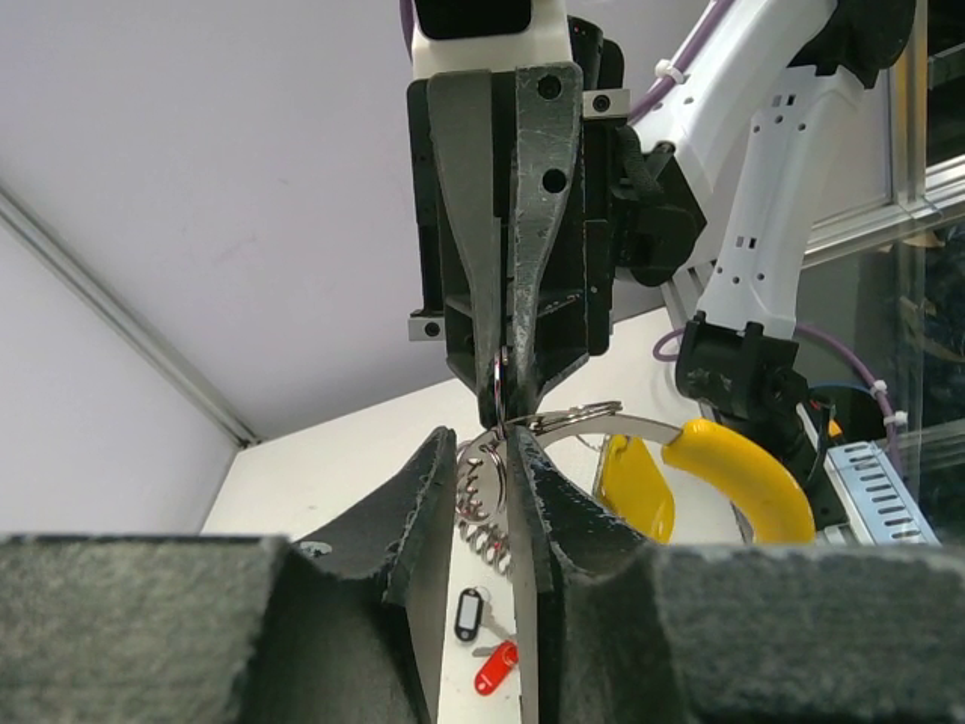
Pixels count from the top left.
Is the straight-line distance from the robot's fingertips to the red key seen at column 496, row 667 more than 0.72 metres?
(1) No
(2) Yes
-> 1
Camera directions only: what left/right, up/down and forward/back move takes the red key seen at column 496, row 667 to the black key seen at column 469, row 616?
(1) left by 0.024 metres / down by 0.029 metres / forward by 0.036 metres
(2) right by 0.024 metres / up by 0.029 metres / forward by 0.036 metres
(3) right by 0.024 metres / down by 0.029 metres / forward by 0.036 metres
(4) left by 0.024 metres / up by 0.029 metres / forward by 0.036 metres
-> 4
